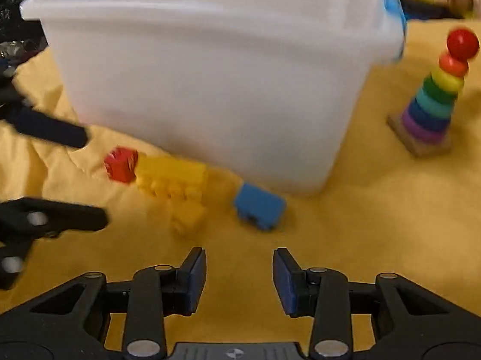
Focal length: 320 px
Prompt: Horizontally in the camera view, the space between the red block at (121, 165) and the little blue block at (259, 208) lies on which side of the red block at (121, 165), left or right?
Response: right

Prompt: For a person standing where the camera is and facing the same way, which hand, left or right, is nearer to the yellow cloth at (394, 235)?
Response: right

